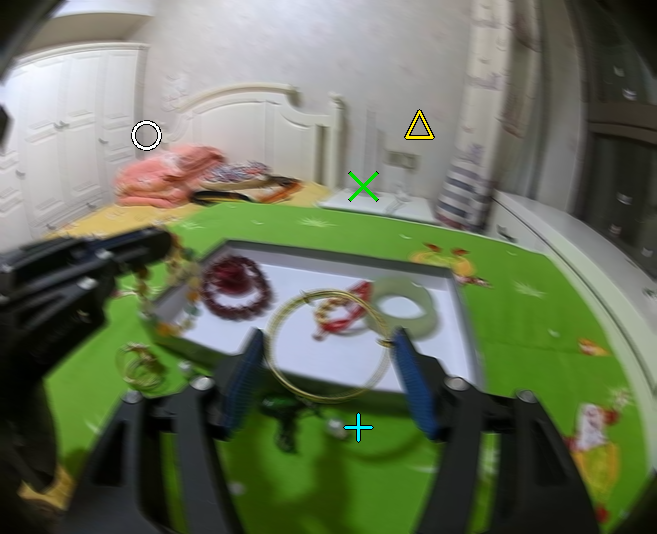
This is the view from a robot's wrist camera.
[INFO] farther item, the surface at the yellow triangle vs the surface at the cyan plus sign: surface at the yellow triangle
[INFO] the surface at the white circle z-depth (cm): 159.1
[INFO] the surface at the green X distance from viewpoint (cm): 136.8
